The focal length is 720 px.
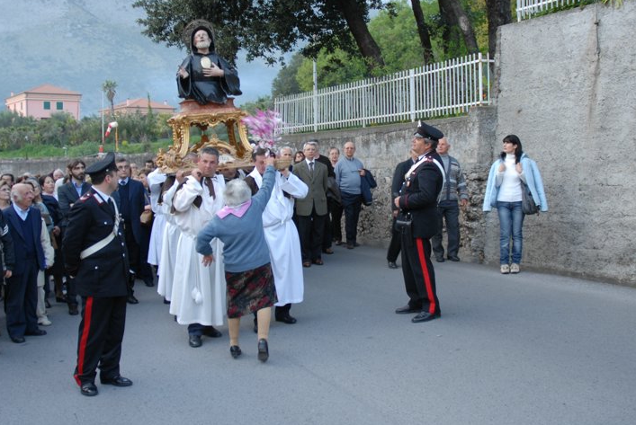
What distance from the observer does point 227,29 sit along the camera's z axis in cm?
1846

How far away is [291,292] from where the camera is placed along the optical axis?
26.9 ft

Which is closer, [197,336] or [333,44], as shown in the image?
[197,336]

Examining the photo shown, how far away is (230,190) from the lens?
654 centimetres

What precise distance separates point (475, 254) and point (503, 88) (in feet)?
9.17

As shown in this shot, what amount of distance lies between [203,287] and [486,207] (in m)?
4.83

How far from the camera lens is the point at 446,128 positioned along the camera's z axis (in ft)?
42.1

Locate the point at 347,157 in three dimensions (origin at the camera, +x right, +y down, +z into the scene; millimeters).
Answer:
(592, -1095, 14246)

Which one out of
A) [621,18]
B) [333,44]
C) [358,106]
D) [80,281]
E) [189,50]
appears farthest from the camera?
[333,44]

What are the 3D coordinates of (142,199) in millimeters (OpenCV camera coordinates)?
(-2697, -196, 11040)

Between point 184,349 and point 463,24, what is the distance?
11373 millimetres

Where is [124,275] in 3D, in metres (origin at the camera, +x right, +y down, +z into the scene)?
(-1.60, 0.52, 5.98)

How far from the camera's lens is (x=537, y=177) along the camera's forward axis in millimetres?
10080

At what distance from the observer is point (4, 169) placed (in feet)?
148

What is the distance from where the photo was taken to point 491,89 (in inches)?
482

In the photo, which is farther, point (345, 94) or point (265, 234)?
point (345, 94)

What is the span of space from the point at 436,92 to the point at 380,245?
3.45 meters

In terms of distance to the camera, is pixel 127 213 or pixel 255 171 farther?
pixel 127 213

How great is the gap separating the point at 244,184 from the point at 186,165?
115 inches

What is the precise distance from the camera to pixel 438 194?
7.89 metres

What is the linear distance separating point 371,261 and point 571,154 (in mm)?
4039

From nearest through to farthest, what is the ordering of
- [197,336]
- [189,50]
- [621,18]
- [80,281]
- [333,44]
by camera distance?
[80,281] < [197,336] < [621,18] < [189,50] < [333,44]

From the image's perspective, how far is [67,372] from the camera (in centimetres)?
662
